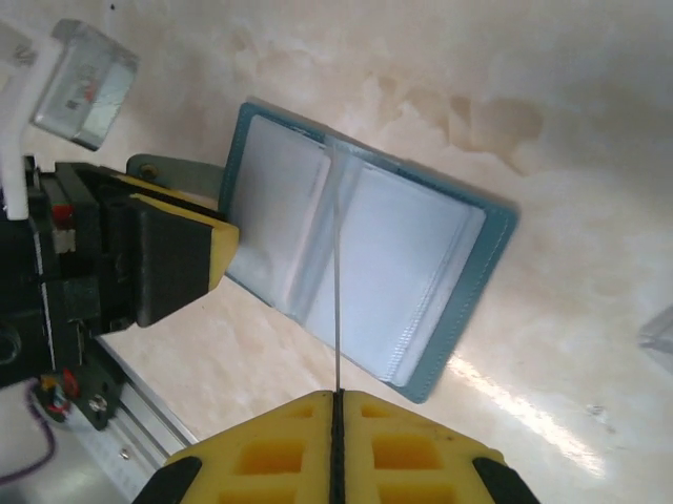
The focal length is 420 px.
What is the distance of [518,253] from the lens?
175mm

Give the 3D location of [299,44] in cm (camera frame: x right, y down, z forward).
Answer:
(-1.9, -10.9, 21.2)

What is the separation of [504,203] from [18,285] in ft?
0.627

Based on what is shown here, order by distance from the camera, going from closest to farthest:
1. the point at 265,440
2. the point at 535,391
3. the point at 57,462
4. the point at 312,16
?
the point at 265,440 → the point at 535,391 → the point at 312,16 → the point at 57,462

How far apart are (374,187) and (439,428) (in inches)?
5.47

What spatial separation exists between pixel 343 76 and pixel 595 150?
0.382ft

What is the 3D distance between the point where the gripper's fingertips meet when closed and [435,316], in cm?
10.9

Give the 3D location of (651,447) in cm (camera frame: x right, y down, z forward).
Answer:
(12.5, 7.6, 16.2)

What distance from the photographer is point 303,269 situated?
22.3cm

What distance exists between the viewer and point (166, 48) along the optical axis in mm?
259

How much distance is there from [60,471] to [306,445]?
504 mm

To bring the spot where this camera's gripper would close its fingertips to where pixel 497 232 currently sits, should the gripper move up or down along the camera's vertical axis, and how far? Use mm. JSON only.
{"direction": "up", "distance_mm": 45}

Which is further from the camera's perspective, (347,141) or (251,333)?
(251,333)

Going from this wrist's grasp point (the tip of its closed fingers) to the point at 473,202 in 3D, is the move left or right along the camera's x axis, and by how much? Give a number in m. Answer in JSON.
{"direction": "right", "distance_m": 0.059}

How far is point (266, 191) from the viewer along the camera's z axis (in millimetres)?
226

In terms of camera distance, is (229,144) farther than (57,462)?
No

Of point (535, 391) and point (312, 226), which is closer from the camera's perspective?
point (535, 391)

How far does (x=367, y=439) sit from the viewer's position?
0.069 meters

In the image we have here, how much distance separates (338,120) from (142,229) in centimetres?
10.6

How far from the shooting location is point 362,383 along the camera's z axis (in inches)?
8.85

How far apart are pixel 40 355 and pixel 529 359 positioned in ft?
0.658

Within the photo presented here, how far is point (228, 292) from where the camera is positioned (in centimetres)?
26.5

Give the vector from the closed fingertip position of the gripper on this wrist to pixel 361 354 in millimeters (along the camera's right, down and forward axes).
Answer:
(12, 15, 118)

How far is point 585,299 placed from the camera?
16.5cm

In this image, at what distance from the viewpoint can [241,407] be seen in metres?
0.277

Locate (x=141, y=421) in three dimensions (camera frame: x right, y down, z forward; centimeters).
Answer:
(-16.3, 13.8, 34.2)

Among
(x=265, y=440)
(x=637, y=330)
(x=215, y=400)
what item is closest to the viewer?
(x=265, y=440)
